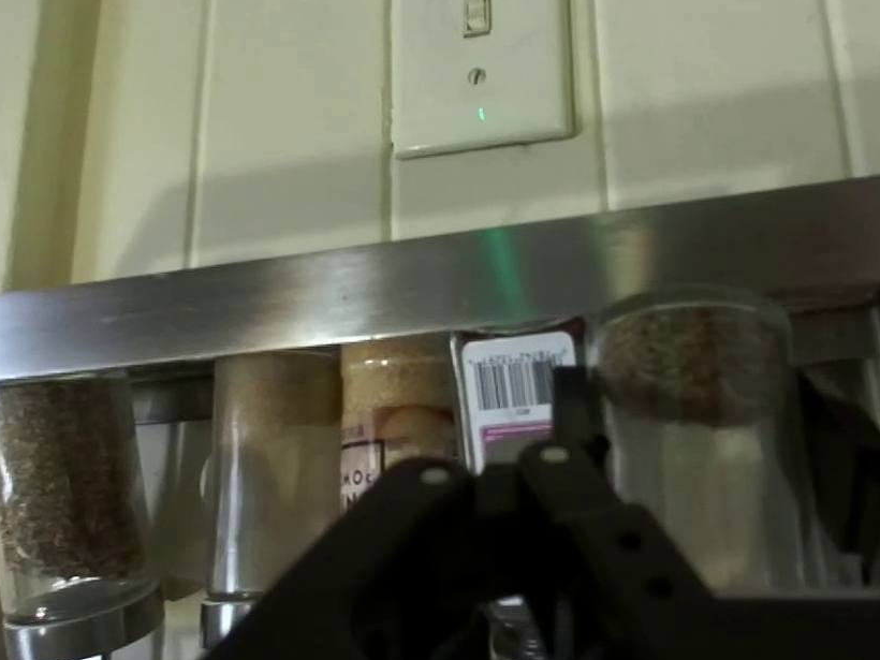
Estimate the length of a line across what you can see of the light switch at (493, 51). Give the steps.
Physical span ≈ 7.1 cm
Opposite edges: (392, 51), (569, 51)
Apparent span = 569 - 392 = 177 px
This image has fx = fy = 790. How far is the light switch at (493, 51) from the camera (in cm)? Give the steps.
Depth = focal length × physical span / apparent span = 790 × 7.1 / 177 = 31.7 cm
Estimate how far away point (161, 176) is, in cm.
32.0
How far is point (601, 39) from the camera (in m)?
0.295
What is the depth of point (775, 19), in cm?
28.2
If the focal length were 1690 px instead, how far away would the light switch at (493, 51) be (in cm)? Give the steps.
Depth = focal length × physical span / apparent span = 1690 × 7.1 / 177 = 67.8 cm
